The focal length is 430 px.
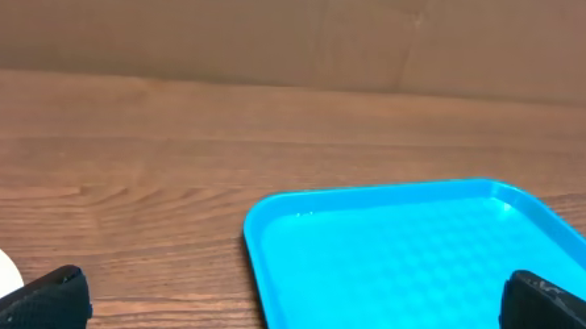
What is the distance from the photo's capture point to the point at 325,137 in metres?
0.512

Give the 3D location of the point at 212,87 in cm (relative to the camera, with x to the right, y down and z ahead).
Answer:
(-11.1, -10.7, 58.7)

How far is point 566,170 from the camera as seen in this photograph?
0.528m

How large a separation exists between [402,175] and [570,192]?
20.1 centimetres

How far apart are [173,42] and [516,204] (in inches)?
18.08

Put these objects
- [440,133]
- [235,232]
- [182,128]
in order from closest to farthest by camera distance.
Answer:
[235,232] → [182,128] → [440,133]

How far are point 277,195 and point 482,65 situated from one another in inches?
18.42

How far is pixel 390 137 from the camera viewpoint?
1.757 feet

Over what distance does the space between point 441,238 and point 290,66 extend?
34.0cm

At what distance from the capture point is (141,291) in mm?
294

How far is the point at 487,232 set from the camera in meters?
0.397

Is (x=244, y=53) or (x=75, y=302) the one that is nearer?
(x=75, y=302)

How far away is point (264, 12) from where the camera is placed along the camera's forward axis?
0.563 metres

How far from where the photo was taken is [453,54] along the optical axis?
2.121 feet

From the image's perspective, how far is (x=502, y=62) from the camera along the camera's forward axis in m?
0.668

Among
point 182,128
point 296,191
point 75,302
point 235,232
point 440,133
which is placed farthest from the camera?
point 440,133

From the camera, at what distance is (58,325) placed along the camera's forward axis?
0.086m

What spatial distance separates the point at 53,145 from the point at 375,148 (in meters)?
0.346

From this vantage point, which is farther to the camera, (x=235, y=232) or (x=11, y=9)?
(x=11, y=9)

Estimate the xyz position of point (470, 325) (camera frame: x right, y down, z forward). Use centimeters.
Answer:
(12.5, 11.3, 30.6)

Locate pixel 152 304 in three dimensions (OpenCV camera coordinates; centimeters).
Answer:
(-9.3, 9.2, 28.7)

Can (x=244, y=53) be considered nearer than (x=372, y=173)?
No
